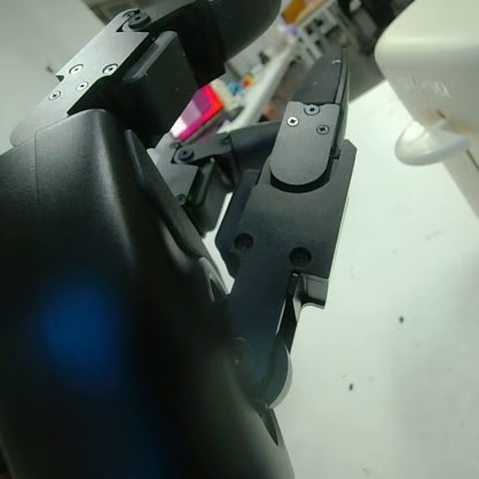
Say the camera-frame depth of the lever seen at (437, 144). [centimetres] Approx. 14.6 cm.
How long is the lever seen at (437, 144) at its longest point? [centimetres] Approx. 3.1 cm.
